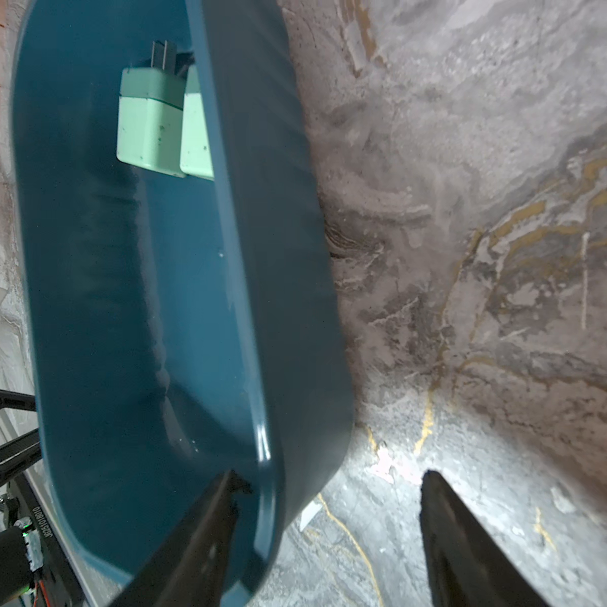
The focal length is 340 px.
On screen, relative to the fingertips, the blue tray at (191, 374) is higher.
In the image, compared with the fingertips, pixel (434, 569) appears lower.
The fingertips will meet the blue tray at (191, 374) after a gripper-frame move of 85 mm to the left, 38 mm down and 99 mm forward.
